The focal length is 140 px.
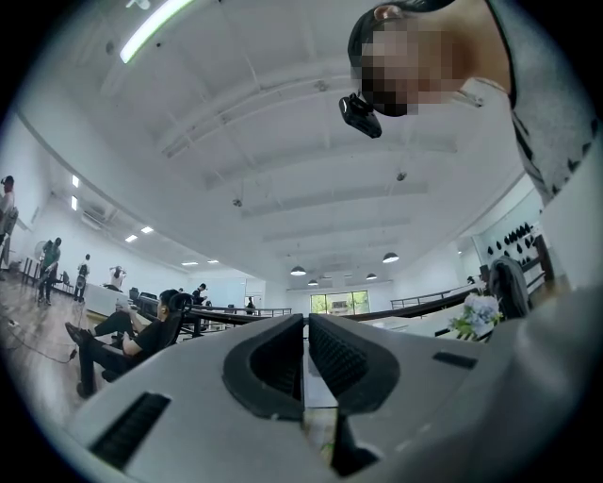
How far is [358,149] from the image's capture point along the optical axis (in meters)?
2.272

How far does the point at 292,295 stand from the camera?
6.630 m

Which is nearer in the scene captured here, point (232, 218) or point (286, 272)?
point (232, 218)

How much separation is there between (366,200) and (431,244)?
3.038 meters

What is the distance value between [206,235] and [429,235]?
689.7 centimetres

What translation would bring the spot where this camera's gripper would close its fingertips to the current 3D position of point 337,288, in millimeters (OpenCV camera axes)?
(1634, 2143, 6315)

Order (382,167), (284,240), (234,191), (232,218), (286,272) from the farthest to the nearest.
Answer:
(286,272) > (284,240) > (232,218) > (234,191) > (382,167)

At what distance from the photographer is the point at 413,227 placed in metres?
4.273

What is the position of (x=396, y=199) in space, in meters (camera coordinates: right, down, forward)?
(2.520, -1.144, 3.361)

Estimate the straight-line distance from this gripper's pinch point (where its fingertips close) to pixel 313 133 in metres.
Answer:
2.662

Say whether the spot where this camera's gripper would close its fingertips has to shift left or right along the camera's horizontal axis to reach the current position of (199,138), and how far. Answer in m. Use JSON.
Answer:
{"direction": "left", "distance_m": 1.703}

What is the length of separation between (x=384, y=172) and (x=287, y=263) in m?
5.028

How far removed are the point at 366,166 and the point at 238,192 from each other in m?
2.937

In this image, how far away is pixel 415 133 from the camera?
5.890 feet

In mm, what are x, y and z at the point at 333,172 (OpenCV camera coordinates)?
(633, -1468, 2783)

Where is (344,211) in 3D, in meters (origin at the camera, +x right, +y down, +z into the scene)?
(1.159, -0.842, 3.847)

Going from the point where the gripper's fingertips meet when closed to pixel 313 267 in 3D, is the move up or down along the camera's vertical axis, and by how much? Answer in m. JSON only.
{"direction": "down", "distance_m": 1.120}

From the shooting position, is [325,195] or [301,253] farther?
[301,253]

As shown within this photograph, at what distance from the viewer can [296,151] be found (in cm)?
233.6

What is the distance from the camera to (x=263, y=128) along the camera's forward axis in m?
1.872

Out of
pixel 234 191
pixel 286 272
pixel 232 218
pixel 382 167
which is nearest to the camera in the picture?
pixel 382 167

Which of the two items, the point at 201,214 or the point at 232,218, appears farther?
the point at 232,218

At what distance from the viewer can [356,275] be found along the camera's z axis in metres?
6.321

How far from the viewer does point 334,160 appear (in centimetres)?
252.3

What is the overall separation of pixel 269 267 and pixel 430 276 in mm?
5873

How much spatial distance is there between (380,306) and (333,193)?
5.386 meters

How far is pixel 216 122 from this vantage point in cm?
155.1
